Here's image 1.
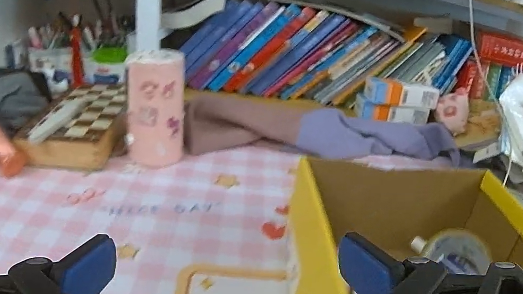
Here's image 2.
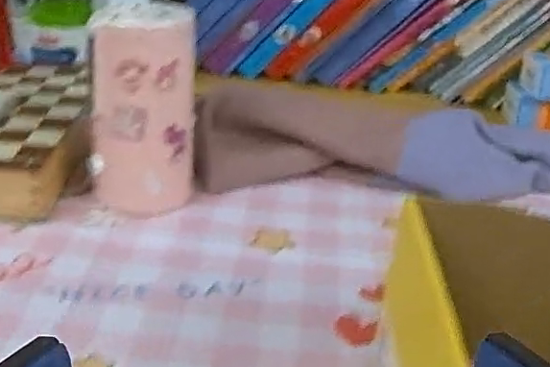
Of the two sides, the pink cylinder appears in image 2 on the left.
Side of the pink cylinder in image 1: left.
